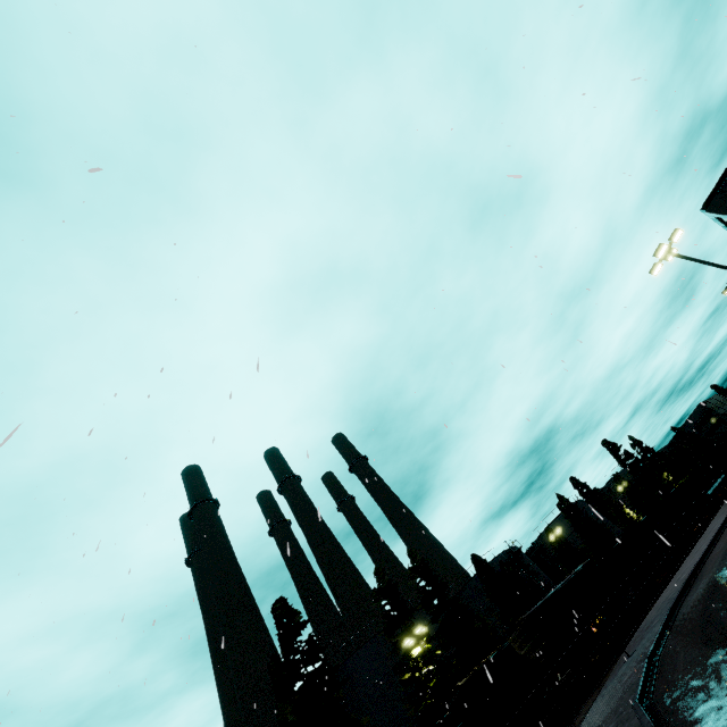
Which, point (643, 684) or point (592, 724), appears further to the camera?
point (592, 724)

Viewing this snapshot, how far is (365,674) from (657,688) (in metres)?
28.4

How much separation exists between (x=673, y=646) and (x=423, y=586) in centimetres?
2538

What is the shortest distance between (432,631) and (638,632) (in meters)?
20.8

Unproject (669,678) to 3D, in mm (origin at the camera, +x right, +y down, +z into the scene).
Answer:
(11350, 11687, 13477)

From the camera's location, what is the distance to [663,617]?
69.6ft

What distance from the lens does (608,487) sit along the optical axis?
74.3m

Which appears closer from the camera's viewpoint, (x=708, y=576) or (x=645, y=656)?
(x=645, y=656)

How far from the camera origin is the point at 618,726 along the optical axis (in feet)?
42.7

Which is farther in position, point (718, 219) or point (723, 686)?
point (718, 219)

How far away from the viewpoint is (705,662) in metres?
11.6

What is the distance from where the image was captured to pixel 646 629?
22.8 m

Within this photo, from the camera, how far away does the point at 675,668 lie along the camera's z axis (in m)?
13.8

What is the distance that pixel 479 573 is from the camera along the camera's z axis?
44594mm

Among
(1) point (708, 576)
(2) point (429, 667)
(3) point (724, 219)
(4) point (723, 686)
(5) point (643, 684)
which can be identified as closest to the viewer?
(4) point (723, 686)

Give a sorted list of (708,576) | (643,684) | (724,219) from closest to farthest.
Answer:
(643,684) → (724,219) → (708,576)

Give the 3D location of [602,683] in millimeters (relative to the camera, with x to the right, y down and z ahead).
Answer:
(15006, 20068, 22812)

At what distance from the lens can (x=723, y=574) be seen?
1862 cm

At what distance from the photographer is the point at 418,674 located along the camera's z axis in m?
29.1

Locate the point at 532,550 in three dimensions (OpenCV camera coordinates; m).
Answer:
(28.79, 31.89, 62.03)

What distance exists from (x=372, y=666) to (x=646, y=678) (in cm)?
2685

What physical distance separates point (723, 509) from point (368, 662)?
134 feet

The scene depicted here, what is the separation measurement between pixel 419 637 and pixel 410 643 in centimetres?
136
